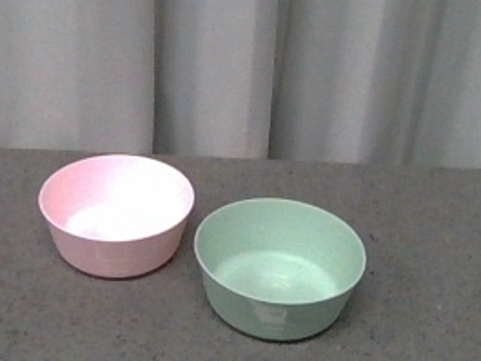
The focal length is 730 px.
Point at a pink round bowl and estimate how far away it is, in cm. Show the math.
Location: (118, 209)
Edges: (44, 215), (187, 215)
Apparent size = 187 − 44 = 143 px
True size ≈ 11.3 cm
Distance from the camera = focal length × true size ÷ apparent size = 730 × 11.3 ÷ 143 = 57.7 cm
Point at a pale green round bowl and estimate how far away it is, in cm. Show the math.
Location: (284, 263)
Edges: (202, 269), (363, 269)
Apparent size = 363 − 202 = 161 px
True size ≈ 11.3 cm
Distance from the camera = focal length × true size ÷ apparent size = 730 × 11.3 ÷ 161 = 51.2 cm
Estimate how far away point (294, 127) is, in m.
0.724
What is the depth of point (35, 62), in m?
0.674
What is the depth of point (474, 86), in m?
0.686
